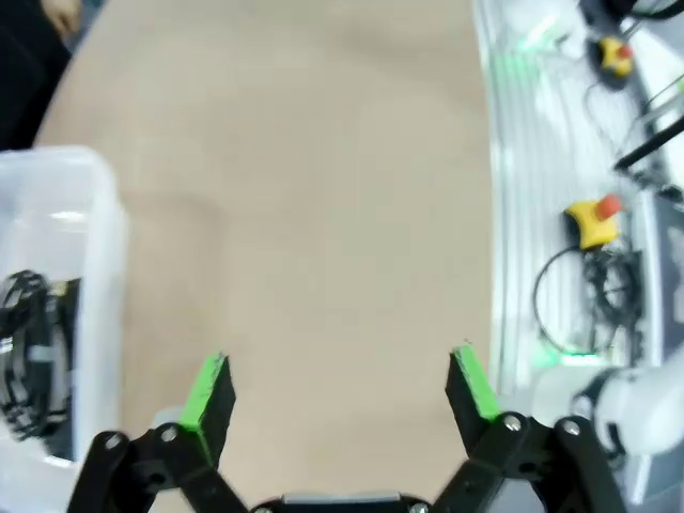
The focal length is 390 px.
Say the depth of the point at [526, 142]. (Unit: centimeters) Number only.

65.1

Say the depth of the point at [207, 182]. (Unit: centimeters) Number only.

40.2

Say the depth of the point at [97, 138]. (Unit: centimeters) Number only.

39.4

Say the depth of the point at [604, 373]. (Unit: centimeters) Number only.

43.3

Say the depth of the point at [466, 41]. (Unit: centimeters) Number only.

49.9

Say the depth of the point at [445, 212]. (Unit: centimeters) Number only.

43.2

